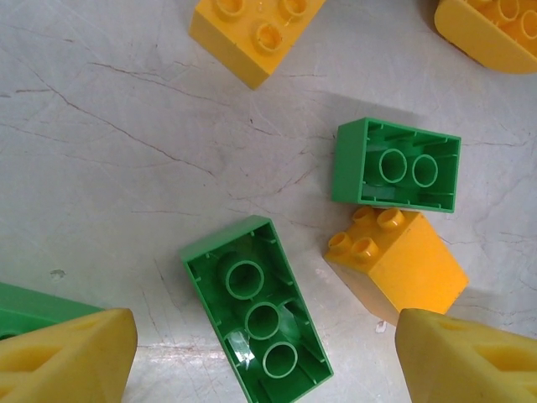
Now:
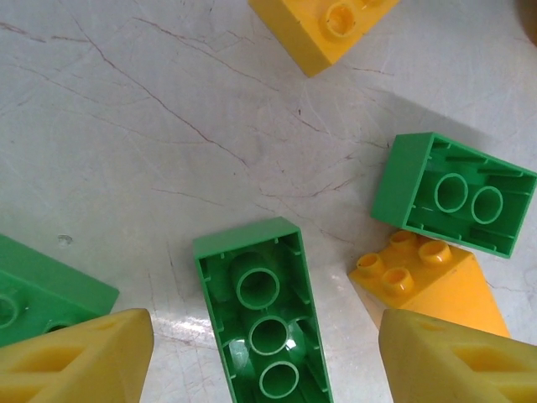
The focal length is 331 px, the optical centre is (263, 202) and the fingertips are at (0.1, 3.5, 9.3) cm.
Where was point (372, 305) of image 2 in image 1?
[348, 278]
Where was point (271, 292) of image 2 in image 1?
[257, 282]
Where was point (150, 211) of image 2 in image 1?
[134, 233]
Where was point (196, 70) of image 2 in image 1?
[153, 100]
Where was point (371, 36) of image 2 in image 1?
[298, 47]
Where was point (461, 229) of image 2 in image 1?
[410, 196]
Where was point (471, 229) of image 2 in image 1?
[419, 195]
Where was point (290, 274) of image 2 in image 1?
[271, 264]
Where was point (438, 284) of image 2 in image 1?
[397, 244]
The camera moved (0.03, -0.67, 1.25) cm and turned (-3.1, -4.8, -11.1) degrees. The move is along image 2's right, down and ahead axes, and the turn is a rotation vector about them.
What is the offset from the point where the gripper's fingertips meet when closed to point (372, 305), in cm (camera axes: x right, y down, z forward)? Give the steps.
In image 1: (348, 278)
Lens distortion: small
Without the rotation = (348, 278) rotated by (3.1, 4.8, 11.1) degrees = (362, 279)
Shift in y = 279 − 305 = -26 px
Pixels from centre = 279 − 202 = 77 px
Depth = (focal length × move down − pixels from centre × move ahead) / shift = (331 × (-0.67) − 77 × 1.25) / (-26) = (-221.77 − 96.25) / (-26) = -318.02 / (-26) = 12.2 cm
Right of the camera = (x − centre x) × depth / focal length = (372 − 263) × 12.2 / 331 = 4.0 cm
Down from the camera = (y − centre y) × depth / focal length = (305 − 202) × 12.2 / 331 = 3.8 cm
Offset = (right, down, depth) − fingertips = (4.0, 3.8, 12.2) − (0.1, 3.5, 9.3) = (3.9, 0.3, 2.9) cm
Would the fingertips close on that exact spot? no
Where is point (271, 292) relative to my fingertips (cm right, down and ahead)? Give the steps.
In image 1: (257, 282)
Lens distortion: small
Without the rotation = (257, 282) rotated by (3.1, 4.8, 11.1) degrees = (271, 263)
Shift in y = 263 − 292 = -29 px
Pixels from centre = 263 − 202 = 61 px
Depth = (focal length × move down − pixels from centre × move ahead) / shift = (331 × (-0.67) − 61 × 1.25) / (-29) = (-221.77 − 76.25) / (-29) = -298.02 / (-29) = 10.3 cm
Right of the camera = (x − centre x) × depth / focal length = (271 − 263) × 10.3 / 331 = 0.2 cm
Down from the camera = (y − centre y) × depth / focal length = (292 − 202) × 10.3 / 331 = 2.8 cm
Offset = (right, down, depth) − fingertips = (0.2, 2.8, 10.3) − (0.1, 3.5, 9.3) = (0.1, -0.7, 1.0) cm
Would the fingertips close on that exact spot? maybe
